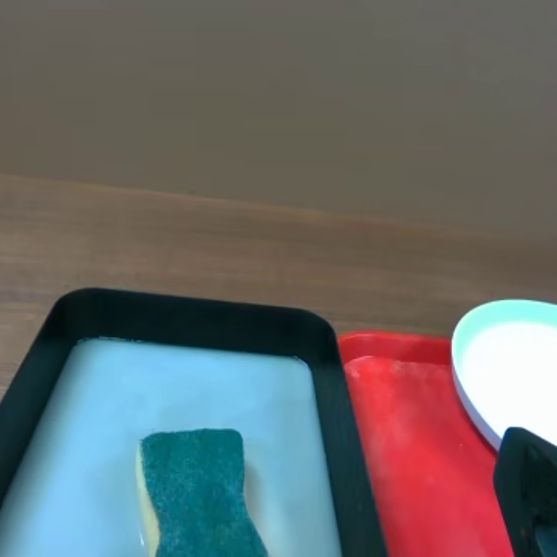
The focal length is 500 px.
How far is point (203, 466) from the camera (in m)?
0.247
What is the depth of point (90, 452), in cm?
27.9
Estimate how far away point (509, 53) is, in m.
0.517
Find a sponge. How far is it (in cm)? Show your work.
Pixel: (189, 461)
Endpoints: (140, 501), (242, 492)
Apparent size = √((242 − 140)² + (501 − 492)²) = 102 px
Physical size ≈ 4.9 cm
Depth = focal length × physical size ÷ apparent size = 500 × 4.9 ÷ 102 = 24.0 cm
